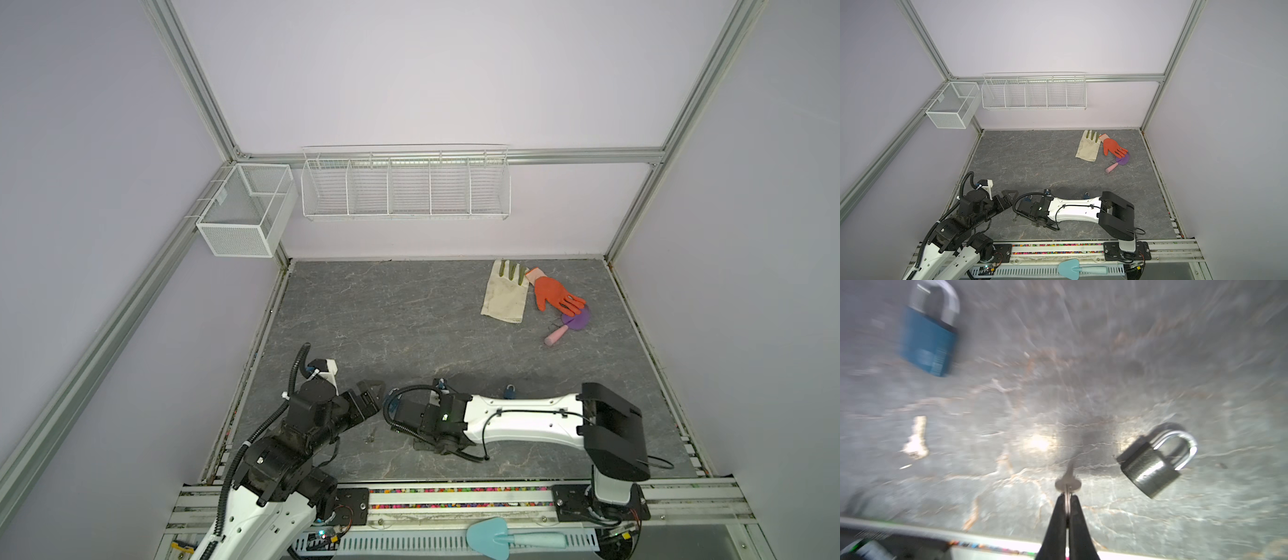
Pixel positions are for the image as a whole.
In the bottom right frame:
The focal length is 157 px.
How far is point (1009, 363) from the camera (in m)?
0.125
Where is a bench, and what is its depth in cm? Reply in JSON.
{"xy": [1106, 352], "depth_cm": 11.3}
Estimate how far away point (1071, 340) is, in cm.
11.5
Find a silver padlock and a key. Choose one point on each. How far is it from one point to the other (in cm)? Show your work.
Silver padlock: pixel (1153, 464), depth ~ 11.3 cm
Key: pixel (1067, 480), depth ~ 13.9 cm
Difference across the image ~ 6.4 cm
Depth difference = 13.9 - 11.3 = 2.6 cm
Straight-line distance = sqrt(difference across the image**2 + depth difference**2) = sqrt(6.4**2 + 2.6**2) = 6.9 cm
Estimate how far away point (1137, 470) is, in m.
0.115
